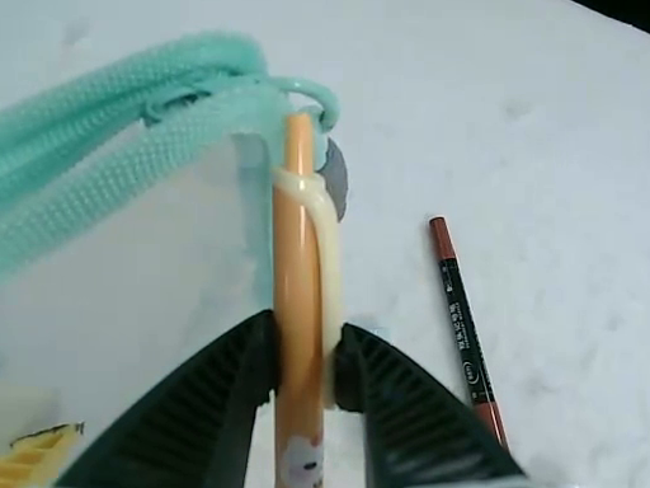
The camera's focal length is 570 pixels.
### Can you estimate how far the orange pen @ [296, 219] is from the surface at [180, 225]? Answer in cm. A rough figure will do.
About 22 cm

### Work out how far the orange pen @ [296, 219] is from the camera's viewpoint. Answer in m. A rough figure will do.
About 0.12 m

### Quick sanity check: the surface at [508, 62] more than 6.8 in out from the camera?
Yes

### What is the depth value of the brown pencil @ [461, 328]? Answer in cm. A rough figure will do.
About 30 cm

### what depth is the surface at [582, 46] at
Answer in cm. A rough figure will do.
About 38 cm

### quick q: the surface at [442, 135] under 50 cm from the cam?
Yes

